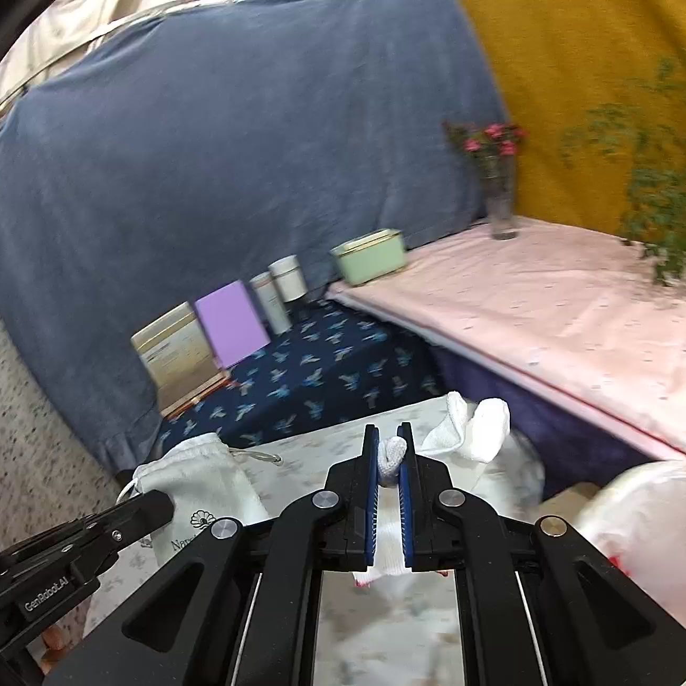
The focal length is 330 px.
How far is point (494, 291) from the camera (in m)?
0.679
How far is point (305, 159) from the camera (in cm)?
82.4
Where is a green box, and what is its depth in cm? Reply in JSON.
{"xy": [371, 259], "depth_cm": 88.2}
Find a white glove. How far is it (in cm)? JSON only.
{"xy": [472, 428], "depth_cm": 15.3}
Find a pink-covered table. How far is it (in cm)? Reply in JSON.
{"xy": [598, 327], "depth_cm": 45.9}
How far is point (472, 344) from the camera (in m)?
0.525
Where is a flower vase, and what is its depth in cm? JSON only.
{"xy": [498, 211], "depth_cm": 96.3}
